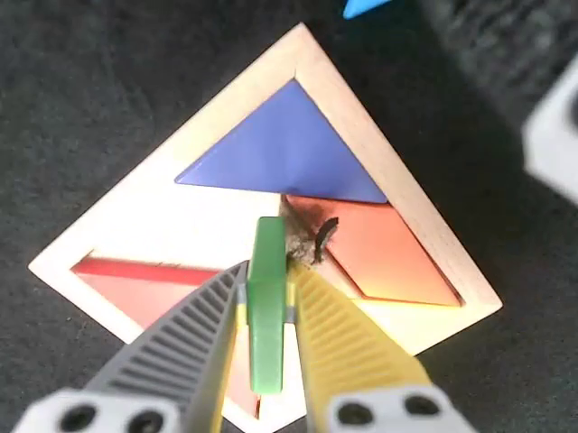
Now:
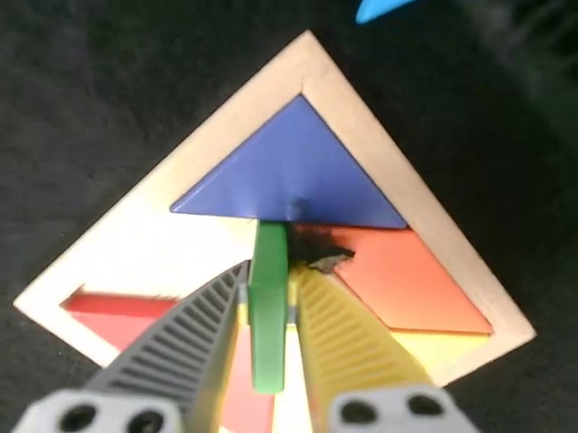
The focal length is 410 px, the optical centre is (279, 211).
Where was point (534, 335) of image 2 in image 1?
[500, 305]
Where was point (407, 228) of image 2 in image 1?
[388, 204]
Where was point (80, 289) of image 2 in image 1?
[90, 254]
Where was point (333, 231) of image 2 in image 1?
[323, 204]
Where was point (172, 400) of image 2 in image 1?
on the gripper
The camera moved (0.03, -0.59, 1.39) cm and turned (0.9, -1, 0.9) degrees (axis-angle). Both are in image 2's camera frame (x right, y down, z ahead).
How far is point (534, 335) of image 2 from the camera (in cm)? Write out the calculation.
In image 1: (500, 305)
Lens distortion: small
Corrected for the turn = (500, 305) rotated by (-0.9, 1, -0.9) degrees = (512, 309)
Shift in y = 309 - 335 = -26 px
Pixels from centre = 309 - 211 = 98 px
Depth = (focal length · move down - pixels from centre · move ahead) / shift = (410 · (-0.59) - 98 · 1.39) / (-26) = (-241.9 - 136.22) / (-26) = -378.12 / (-26) = 14.5 cm
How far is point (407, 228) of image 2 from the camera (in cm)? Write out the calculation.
In image 1: (388, 204)
Lens distortion: small
Corrected for the turn = (388, 204) rotated by (-0.9, 1, -0.9) degrees = (396, 209)
Shift in y = 209 - 228 = -19 px
Pixels from centre = 209 - 211 = -2 px
Depth = (focal length · move down - pixels from centre · move ahead) / shift = (410 · (-0.59) - (-2) · 1.39) / (-19) = (-241.9 - (-2.78)) / (-19) = -239.12 / (-19) = 12.6 cm
